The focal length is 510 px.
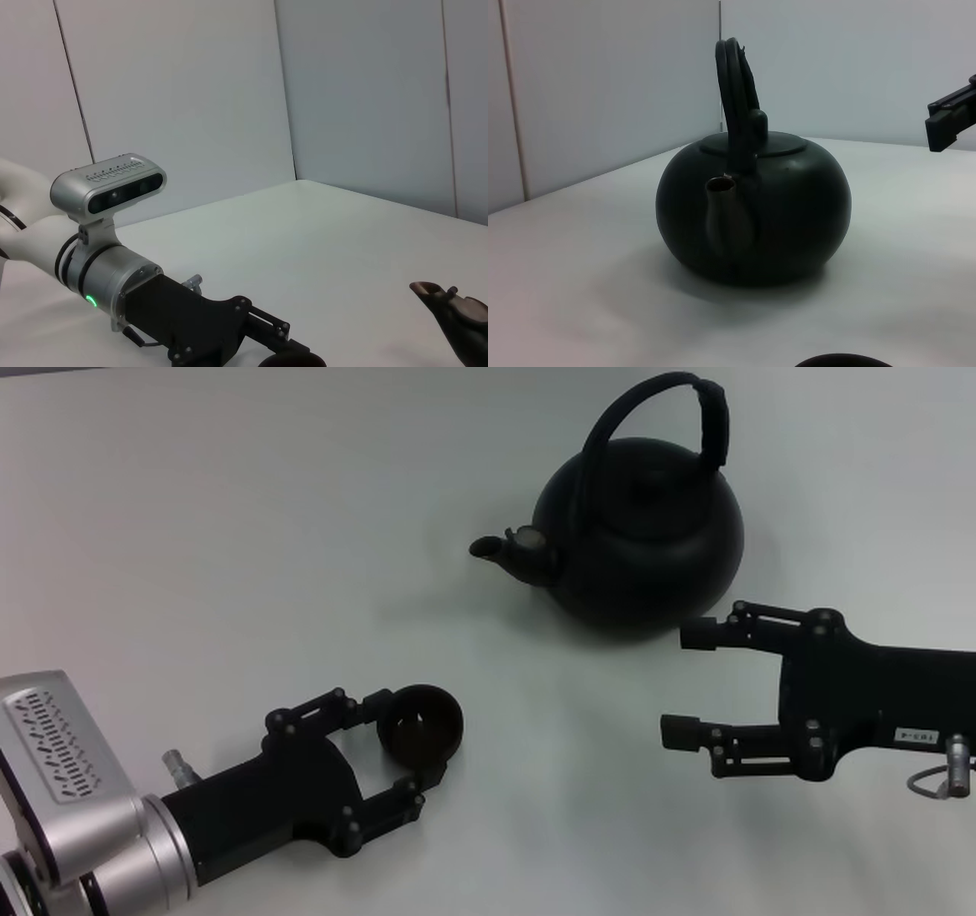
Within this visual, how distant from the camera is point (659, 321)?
29.8cm

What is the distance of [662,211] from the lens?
1.112 feet

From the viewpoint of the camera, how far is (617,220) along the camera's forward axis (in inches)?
18.07

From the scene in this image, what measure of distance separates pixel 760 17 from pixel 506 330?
0.61 meters

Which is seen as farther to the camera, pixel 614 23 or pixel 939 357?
pixel 614 23

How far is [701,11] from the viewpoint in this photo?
0.75 metres

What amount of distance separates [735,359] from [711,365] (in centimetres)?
1.3

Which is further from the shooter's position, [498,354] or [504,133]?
[504,133]

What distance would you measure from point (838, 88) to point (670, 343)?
0.57m

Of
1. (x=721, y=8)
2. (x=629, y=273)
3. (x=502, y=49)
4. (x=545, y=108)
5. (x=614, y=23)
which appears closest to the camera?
(x=629, y=273)

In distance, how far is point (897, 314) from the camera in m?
0.30

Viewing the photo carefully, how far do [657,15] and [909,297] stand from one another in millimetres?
490

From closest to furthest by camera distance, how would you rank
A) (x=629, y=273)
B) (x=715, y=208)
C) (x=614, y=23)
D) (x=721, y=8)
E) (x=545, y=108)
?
(x=715, y=208) < (x=629, y=273) < (x=545, y=108) < (x=614, y=23) < (x=721, y=8)

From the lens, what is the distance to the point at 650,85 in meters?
0.67

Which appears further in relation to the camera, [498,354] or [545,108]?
[545,108]

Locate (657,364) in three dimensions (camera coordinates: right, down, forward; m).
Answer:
(-0.038, 0.092, 0.261)

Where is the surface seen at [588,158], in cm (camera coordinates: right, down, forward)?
(-16.3, -2.9, 58.4)

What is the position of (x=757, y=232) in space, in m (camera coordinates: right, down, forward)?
(0.015, 0.029, 0.296)

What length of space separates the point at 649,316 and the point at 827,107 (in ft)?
1.79

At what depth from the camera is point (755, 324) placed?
11.59 inches

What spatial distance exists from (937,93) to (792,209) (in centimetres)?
48.8

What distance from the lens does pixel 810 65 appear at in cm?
76.7

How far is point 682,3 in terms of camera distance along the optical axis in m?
0.71
